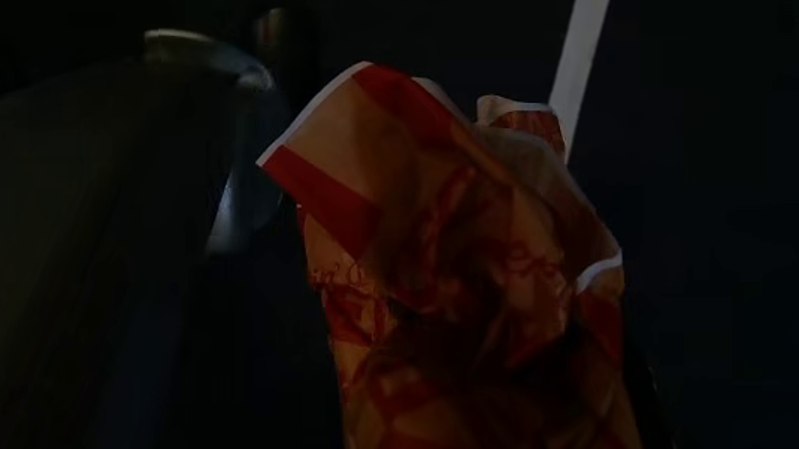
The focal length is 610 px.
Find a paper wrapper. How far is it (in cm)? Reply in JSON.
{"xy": [466, 275], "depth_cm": 7.2}
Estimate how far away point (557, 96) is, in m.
0.610
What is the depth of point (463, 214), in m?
0.074
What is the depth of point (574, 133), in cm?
62.0
